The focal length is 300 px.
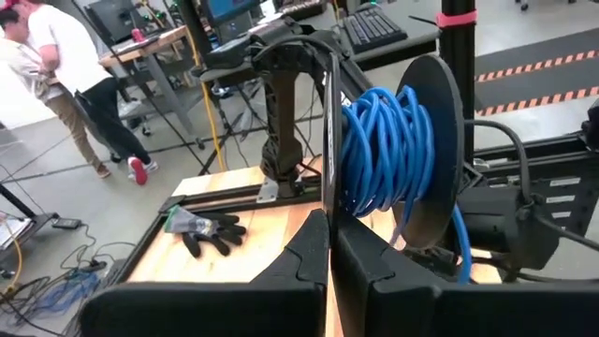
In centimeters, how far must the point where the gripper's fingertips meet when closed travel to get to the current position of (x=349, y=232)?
2.7

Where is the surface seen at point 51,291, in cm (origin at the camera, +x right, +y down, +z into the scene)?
(-159.0, 76.3, 190.0)

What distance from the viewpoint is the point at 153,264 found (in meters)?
0.687

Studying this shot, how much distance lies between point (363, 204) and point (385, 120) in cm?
3.2

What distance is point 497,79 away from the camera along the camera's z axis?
227.8 cm

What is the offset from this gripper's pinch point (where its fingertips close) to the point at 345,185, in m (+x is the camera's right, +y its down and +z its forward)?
(0.006, -0.014, 0.003)

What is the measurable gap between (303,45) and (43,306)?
2328 millimetres

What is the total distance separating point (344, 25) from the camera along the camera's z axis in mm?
1107

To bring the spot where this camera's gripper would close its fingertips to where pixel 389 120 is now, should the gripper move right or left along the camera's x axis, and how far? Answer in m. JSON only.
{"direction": "right", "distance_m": 0.022}

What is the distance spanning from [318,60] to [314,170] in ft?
1.322

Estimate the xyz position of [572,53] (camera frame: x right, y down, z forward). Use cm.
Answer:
(203.4, -88.3, 225.5)

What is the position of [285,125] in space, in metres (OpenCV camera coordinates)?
(-0.028, -0.081, 0.542)

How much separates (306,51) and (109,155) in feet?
12.015

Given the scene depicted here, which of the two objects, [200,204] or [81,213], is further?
[81,213]

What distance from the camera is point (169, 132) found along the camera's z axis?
3451mm

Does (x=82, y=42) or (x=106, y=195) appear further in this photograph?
(x=106, y=195)

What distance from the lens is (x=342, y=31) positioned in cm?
107.6

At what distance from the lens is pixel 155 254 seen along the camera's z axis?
71.5cm

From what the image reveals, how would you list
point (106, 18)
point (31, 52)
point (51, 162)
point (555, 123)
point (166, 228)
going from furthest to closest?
point (51, 162) → point (106, 18) → point (31, 52) → point (555, 123) → point (166, 228)

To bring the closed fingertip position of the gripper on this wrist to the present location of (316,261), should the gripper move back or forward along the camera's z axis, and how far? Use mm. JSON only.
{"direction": "back", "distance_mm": 43}

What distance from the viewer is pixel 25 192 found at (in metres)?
3.265

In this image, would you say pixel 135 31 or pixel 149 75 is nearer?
pixel 135 31

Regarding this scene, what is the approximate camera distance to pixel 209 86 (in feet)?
3.374

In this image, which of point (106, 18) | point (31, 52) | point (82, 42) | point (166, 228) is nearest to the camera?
point (166, 228)

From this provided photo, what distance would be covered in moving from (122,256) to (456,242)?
2.191 m

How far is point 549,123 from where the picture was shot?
1741mm

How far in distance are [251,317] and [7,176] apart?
16.651 ft
